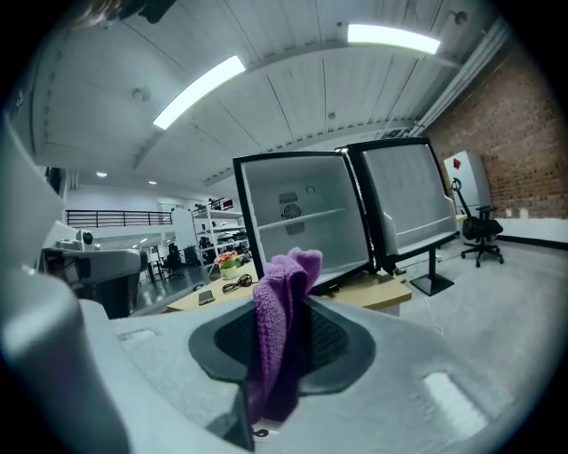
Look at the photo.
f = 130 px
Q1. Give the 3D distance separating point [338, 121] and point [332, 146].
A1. 78.7cm.

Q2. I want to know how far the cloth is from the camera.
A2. 7.8cm.

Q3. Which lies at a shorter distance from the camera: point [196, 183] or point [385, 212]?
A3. Point [385, 212].

